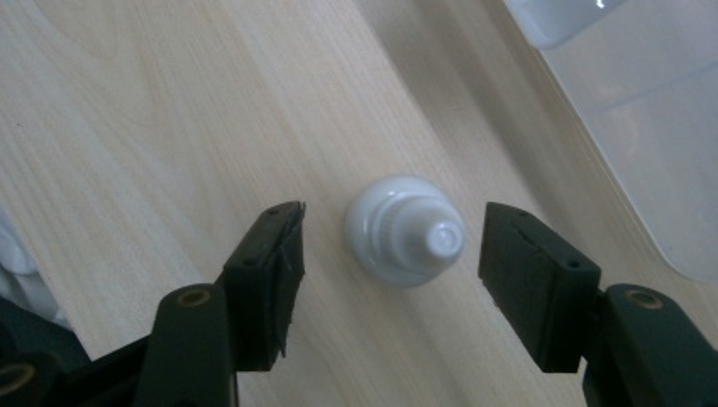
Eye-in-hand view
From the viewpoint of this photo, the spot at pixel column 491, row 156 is 15.1 centimeters away.
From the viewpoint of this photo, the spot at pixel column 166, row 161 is 14.0 centimeters away.
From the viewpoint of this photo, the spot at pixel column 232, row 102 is 14.3 centimeters away.
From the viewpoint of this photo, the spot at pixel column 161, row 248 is 14.0 centimeters away.
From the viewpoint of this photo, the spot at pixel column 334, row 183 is 14.6 centimeters away.
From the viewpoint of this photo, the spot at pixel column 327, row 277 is 14.5 centimeters away.
